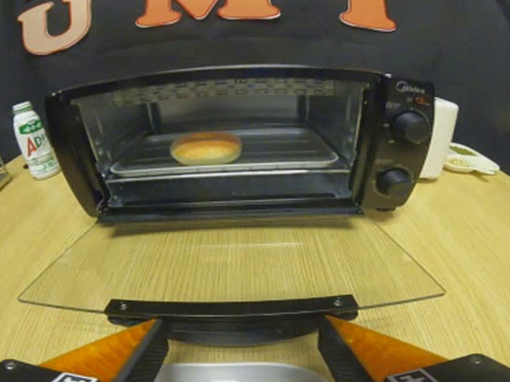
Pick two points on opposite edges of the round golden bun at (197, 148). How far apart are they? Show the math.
Actual size ≈ 7.6 cm
Edge pixels: (171, 149), (240, 147)
Apparent size = sqrt((240 - 171)^2 + (149 - 147)^2) = 69 px
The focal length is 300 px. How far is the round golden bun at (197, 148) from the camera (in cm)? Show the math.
Depth = focal length * actual size / apparent size = 300 * 7.6 / 69 = 33.0 cm
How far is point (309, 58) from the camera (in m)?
0.697
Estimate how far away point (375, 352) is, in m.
0.103
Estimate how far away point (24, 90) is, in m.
0.749
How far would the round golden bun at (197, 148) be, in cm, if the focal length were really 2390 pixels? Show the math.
Depth = focal length * actual size / apparent size = 2390 * 7.6 / 69 = 263.2 cm
